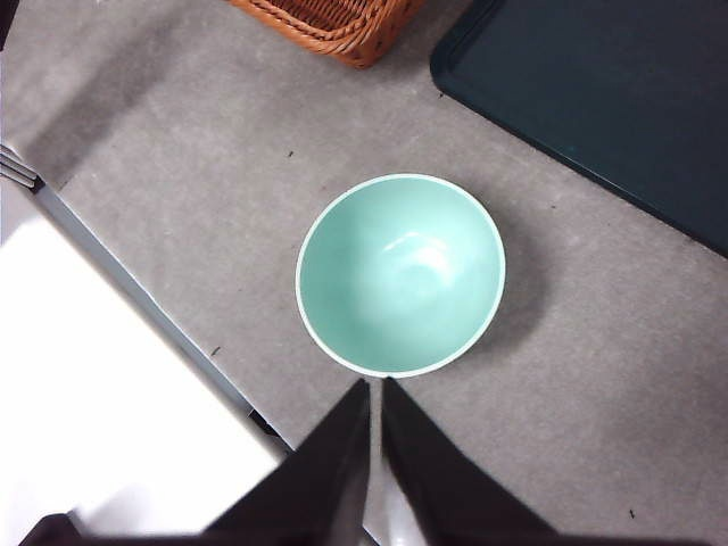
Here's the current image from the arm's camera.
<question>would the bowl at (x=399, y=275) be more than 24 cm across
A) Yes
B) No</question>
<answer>B)</answer>
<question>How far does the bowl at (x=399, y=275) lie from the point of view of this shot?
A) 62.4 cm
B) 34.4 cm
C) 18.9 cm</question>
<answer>B)</answer>
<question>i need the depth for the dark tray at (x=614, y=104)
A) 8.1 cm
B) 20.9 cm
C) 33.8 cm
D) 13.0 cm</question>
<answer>C)</answer>
